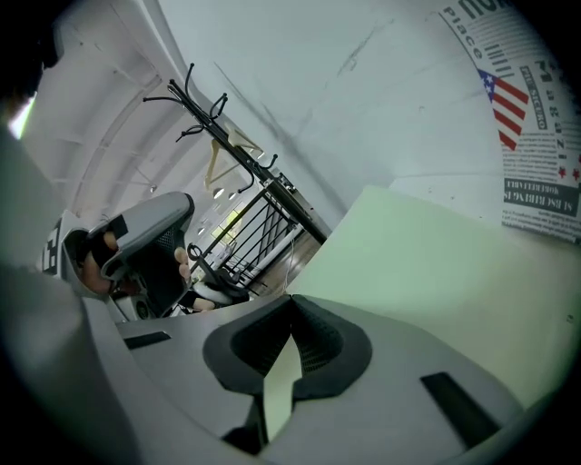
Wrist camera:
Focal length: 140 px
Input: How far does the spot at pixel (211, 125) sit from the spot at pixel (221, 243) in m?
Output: 2.36m.
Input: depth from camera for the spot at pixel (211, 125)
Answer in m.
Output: 0.45m.
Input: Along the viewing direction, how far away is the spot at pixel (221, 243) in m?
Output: 2.48m.
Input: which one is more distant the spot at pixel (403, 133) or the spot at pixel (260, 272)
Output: The spot at pixel (260, 272).
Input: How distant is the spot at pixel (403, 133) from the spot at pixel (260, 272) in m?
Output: 2.61m.
